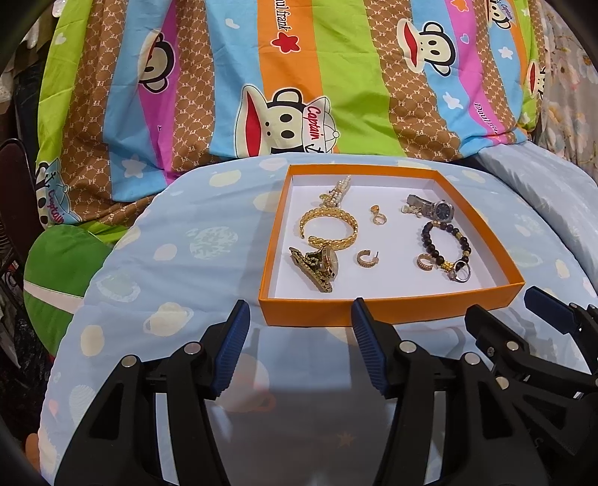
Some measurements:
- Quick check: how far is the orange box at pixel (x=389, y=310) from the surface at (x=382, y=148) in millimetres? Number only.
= 407
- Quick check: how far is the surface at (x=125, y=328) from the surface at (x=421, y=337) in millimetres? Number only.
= 231
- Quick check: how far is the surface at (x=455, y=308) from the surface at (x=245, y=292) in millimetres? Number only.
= 158
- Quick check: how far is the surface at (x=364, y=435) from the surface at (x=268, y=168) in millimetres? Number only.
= 353
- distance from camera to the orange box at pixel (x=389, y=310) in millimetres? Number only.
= 133
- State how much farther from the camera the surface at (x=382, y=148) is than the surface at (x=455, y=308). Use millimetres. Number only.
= 307
